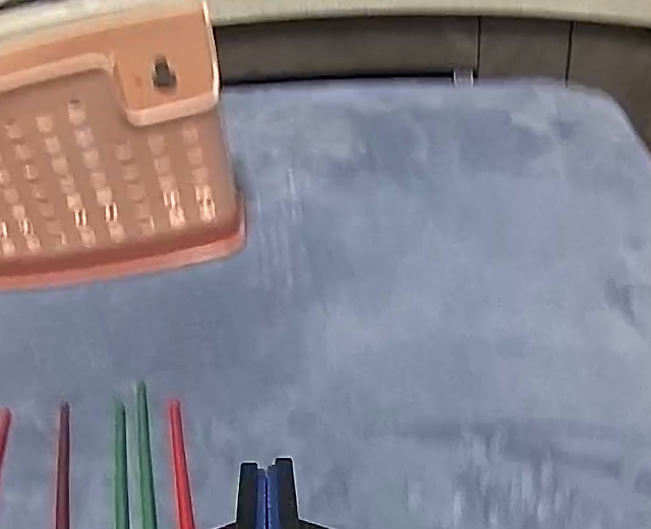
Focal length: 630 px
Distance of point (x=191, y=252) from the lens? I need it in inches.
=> about 15.6 inches
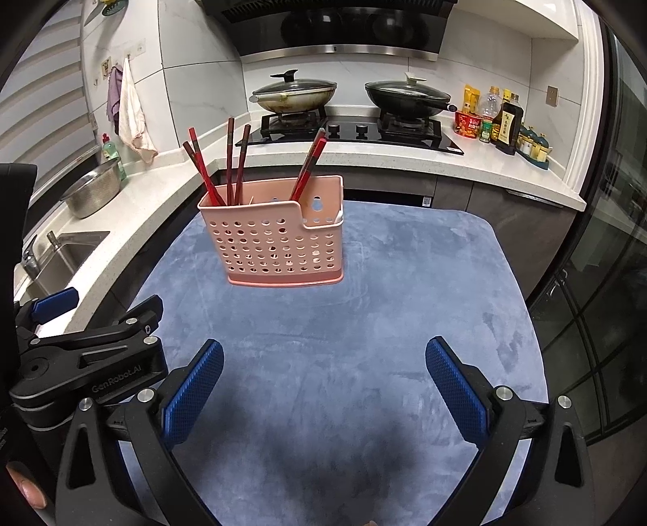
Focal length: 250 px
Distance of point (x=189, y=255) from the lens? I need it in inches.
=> about 17.5 inches
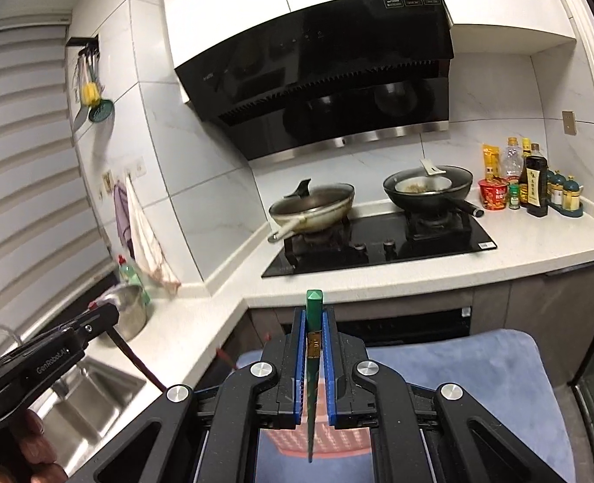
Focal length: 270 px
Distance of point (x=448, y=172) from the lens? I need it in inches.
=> about 33.0 inches
